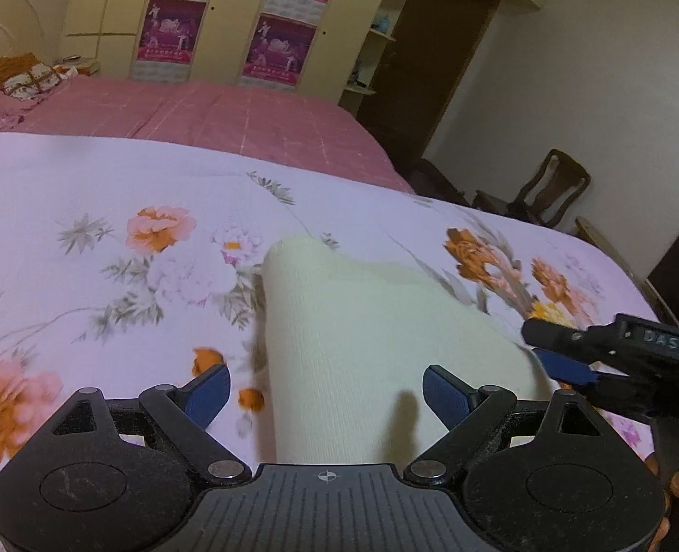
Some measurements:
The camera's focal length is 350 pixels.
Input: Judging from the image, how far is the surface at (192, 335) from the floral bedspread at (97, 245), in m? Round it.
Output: Roughly 0.1 m
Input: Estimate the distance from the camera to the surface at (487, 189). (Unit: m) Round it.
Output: Roughly 2.8 m
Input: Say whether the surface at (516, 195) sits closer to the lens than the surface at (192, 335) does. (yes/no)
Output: No
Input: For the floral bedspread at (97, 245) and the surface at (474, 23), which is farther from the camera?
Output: The surface at (474, 23)
